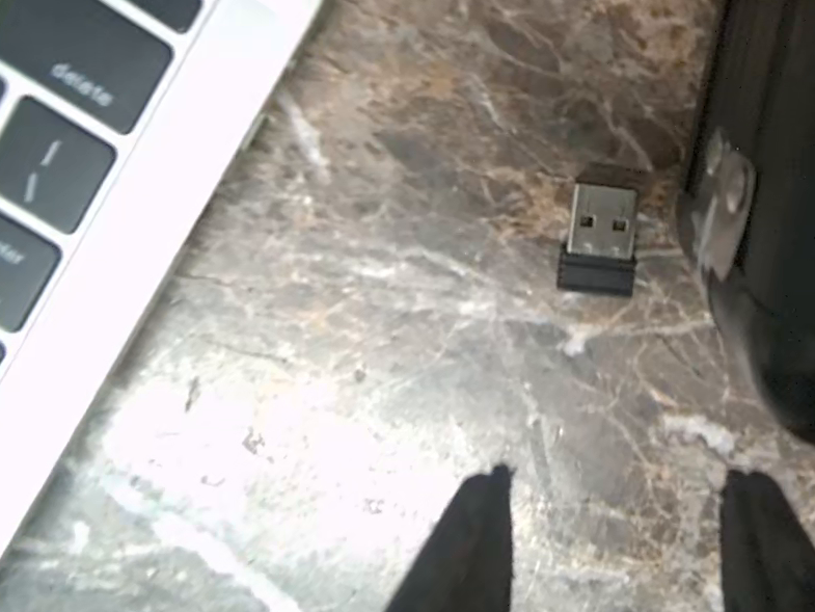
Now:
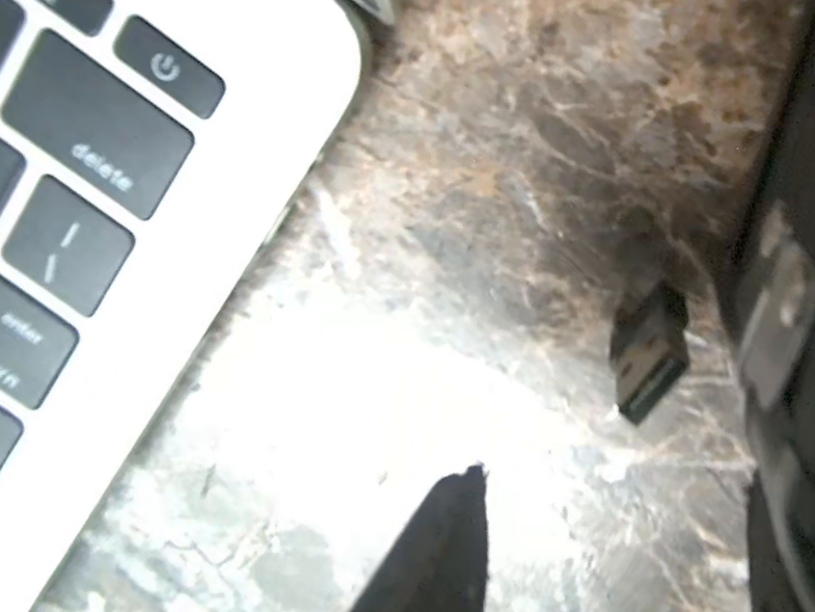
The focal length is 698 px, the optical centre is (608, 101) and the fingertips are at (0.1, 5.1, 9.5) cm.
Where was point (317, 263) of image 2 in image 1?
[289, 174]
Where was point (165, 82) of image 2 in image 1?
[143, 0]
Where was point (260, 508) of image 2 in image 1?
[244, 417]
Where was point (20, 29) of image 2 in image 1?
out of view
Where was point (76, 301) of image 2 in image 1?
[57, 219]
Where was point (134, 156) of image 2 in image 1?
[114, 72]
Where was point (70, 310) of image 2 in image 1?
[51, 228]
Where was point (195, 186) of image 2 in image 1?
[174, 98]
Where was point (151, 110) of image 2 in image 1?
[129, 28]
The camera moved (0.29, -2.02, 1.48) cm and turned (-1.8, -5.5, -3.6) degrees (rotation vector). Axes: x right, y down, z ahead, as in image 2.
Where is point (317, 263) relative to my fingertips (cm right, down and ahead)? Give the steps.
Same point in image 1: (289, 174)
Lens distortion: small
With the camera's turn undone = (289, 174) rotated by (1.8, 5.5, 3.6) degrees = (364, 132)
Disparity in y = 132 - 263 = -131 px
Pixels from centre = 132 - 101 = 31 px
Depth = (focal length · move down - pixels from centre · move ahead) / disparity = (698 · (-2.02) - 31 · 1.48) / (-131) = (-1409.96 - 45.88) / (-131) = -1455.84 / (-131) = 11.1 cm
Right of the camera ≈ -4.6 cm
Down from the camera ≈ 2.4 cm
From the fingertips = (right, down, depth) - fingertips = (-4.6, 2.4, 11.1) - (0.1, 5.1, 9.5) = (-4.7, -2.7, 1.6) cm
Would closing now pinch that exact spot? no
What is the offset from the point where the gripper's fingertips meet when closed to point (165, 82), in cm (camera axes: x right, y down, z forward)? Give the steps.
Same point in image 1: (143, 0)
Lens distortion: small
With the camera's turn undone = (143, 0) rotated by (1.8, 5.5, 3.6) degrees = (239, -42)
Disparity in y = -42 - 82 = -124 px
Pixels from centre = -42 - 101 = -143 px
Depth = (focal length · move down - pixels from centre · move ahead) / disparity = (698 · (-2.02) - (-143) · 1.48) / (-124) = (-1409.96 - (-211.64)) / (-124) = -1198.32 / (-124) = 9.7 cm
Right of the camera = (x - centre x) · depth / focal length = (165 - 608) · 9.7 / 698 = -6.2 cm
Down from the camera = (y - centre y) · depth / focal length = (82 - 101) · 9.7 / 698 = -0.3 cm
From the fingertips = (right, down, depth) - fingertips = (-6.2, -0.3, 9.7) - (0.1, 5.1, 9.5) = (-6.3, -5.4, 0.2) cm
Would closing now pinch that exact spot? no
